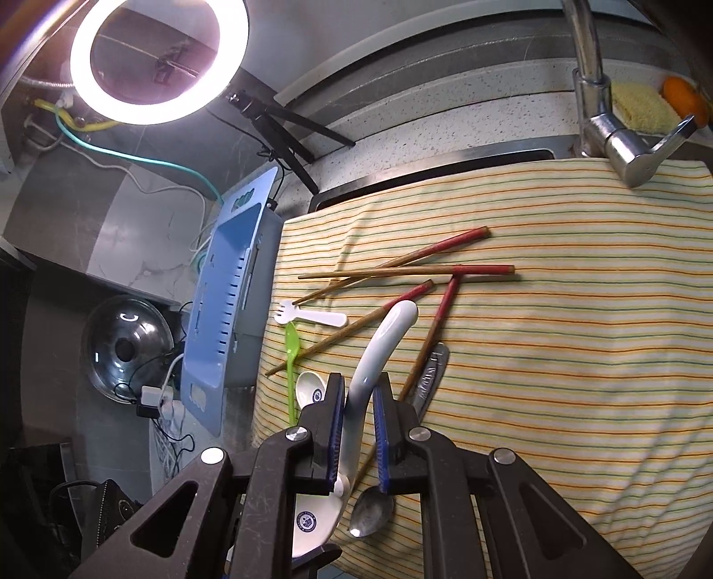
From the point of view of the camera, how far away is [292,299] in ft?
1.02

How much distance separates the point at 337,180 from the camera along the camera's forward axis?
1.256 feet

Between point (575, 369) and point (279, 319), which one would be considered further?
point (279, 319)

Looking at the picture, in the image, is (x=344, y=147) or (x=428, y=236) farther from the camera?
(x=344, y=147)

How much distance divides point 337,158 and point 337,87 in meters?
0.12

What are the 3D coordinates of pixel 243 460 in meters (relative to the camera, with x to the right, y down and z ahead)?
(-0.035, 0.046, 0.070)

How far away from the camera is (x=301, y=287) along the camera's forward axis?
30.7 cm

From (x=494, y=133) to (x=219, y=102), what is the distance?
1.337 feet

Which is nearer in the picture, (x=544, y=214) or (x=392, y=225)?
(x=544, y=214)

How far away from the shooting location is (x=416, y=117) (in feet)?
1.02

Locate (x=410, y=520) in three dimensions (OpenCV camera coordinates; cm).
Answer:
(3.9, 16.1, 16.2)

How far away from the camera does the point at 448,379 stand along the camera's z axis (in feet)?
0.60

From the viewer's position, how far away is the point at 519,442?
0.454ft

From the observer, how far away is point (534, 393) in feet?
0.47

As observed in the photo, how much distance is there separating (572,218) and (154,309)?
862 millimetres

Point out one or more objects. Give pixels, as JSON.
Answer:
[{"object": "chrome tap", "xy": [597, 111]}]

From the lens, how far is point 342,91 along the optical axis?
1.000 feet
